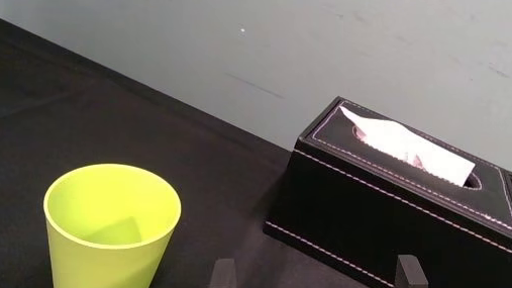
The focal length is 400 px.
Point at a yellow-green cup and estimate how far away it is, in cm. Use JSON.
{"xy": [112, 213], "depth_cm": 22.9}
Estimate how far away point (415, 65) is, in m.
0.637
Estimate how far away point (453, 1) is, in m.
0.589
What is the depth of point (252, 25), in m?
0.709
